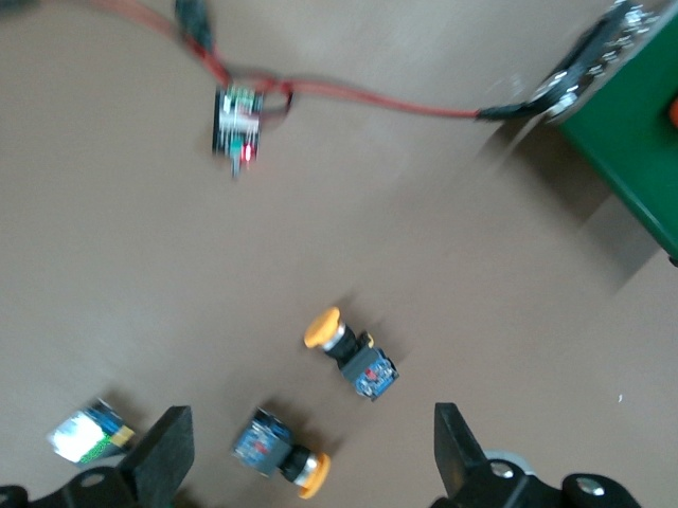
**Going by the picture alone, is the small circuit board at pixel 238,105 up or down from the yellow cap at pixel 321,332? One word.**
up

**Gripper needs clearance from the small circuit board at pixel 238,105. Right or left?**
right

